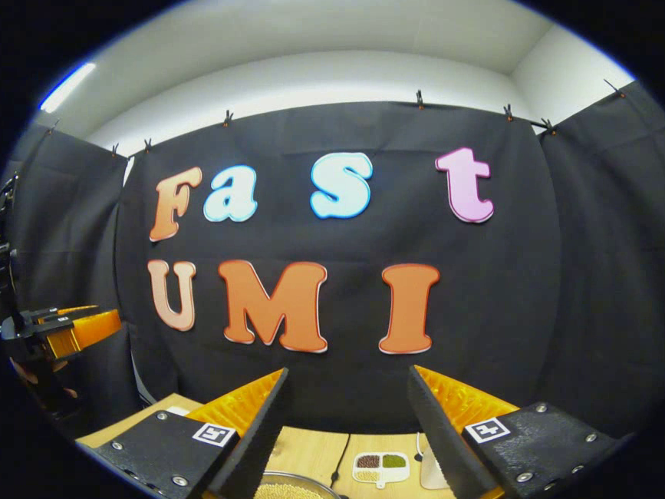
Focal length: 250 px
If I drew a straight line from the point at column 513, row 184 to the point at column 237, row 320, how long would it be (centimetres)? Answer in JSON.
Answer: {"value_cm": 88.1}
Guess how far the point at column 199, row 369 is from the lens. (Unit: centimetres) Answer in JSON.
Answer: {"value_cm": 63.1}
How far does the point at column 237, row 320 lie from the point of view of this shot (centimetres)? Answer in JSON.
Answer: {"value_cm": 60.4}
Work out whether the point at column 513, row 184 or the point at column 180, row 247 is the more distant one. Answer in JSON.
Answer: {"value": "point at column 180, row 247"}
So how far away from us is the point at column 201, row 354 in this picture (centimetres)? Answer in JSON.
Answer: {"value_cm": 62.8}
